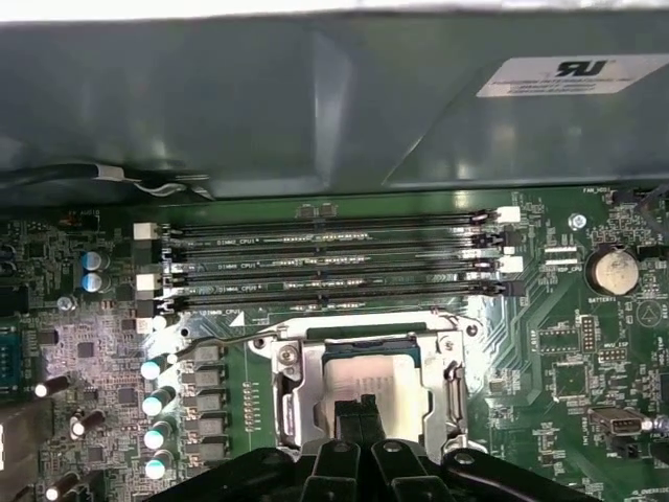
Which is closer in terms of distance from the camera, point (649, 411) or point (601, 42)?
point (601, 42)

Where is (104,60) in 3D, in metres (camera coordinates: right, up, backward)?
(-0.039, 0.033, -0.069)

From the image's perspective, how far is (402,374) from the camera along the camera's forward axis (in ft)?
0.576

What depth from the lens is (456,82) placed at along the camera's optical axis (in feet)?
0.255

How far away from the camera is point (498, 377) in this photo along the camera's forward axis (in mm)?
186

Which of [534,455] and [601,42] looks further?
[534,455]

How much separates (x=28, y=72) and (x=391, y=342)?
151 mm

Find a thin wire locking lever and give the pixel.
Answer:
[238, 340]

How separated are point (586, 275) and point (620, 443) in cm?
7.6

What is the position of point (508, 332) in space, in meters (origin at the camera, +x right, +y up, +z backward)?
(0.079, -0.035, -0.186)

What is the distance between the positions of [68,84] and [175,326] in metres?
0.122

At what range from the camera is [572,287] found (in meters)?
0.188

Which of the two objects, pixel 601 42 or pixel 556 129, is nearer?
pixel 601 42

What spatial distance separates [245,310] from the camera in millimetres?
181

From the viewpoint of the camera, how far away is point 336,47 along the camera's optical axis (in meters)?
0.066

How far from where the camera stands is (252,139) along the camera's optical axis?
0.113 m

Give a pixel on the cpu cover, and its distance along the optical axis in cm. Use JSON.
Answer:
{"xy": [286, 392], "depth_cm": 18.0}

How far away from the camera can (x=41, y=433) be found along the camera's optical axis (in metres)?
0.172

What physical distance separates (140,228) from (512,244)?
5.88 inches
